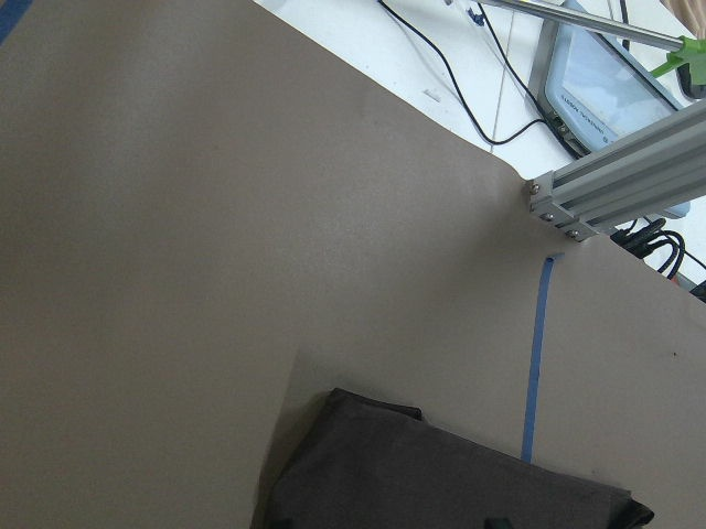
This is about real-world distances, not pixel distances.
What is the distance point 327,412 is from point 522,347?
6.88 inches

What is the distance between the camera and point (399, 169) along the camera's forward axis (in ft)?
1.233

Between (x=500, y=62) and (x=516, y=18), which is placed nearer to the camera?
(x=500, y=62)

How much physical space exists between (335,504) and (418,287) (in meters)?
0.149

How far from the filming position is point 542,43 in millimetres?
708

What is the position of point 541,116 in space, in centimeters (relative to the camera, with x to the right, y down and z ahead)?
(24.3, -19.6, 66.4)

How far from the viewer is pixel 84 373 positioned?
0.243 metres

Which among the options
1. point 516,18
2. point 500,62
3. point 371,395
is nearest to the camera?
point 371,395

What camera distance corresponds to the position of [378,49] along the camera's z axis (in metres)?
0.548

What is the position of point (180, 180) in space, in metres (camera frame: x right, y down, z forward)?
(-0.098, -0.049, 0.290)

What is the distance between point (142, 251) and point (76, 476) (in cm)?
11.1

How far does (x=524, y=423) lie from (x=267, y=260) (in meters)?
0.225

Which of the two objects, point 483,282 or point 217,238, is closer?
point 217,238

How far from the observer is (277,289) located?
0.304 m

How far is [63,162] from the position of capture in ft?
0.857

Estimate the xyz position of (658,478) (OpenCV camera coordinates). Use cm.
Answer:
(26.1, 18.2, 43.8)

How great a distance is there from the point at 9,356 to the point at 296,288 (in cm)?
14.7

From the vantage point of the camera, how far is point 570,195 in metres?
0.405

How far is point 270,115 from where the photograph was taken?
1.086 feet

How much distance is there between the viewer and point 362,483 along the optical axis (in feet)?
0.983

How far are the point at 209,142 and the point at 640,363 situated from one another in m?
0.415

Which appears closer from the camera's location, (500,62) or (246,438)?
(246,438)

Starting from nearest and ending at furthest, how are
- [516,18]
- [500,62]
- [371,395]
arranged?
[371,395]
[500,62]
[516,18]
